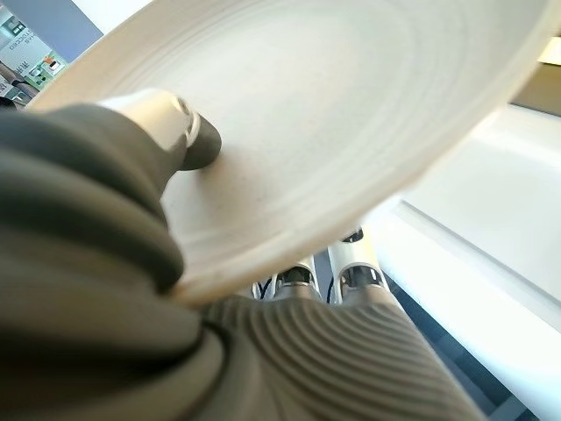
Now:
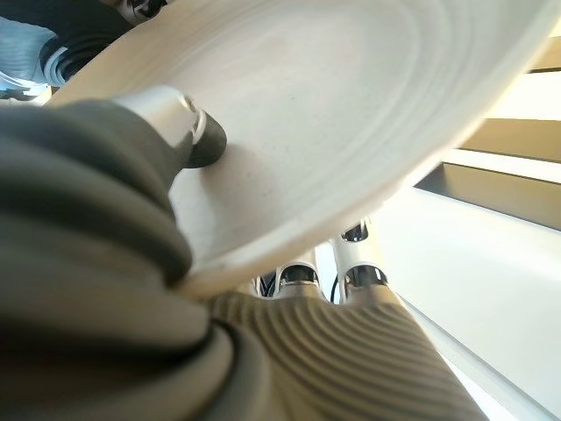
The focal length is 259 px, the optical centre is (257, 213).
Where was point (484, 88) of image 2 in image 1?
moved
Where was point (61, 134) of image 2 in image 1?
on the gripper
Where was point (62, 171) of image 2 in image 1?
on the gripper
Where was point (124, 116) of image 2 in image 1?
on the gripper
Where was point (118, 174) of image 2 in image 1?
on the gripper
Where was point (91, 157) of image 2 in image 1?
on the gripper
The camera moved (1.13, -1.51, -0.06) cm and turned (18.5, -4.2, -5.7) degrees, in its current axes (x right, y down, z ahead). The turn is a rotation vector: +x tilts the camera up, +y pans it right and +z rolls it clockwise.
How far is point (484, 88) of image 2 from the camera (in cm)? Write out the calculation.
Match in image 1: it moved, so can't triangulate
Depth by eye ≈ 7.9 cm
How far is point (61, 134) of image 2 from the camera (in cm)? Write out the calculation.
Match in image 1: it moves with the camera, so can't triangulate
Depth by eye ≈ 4.9 cm
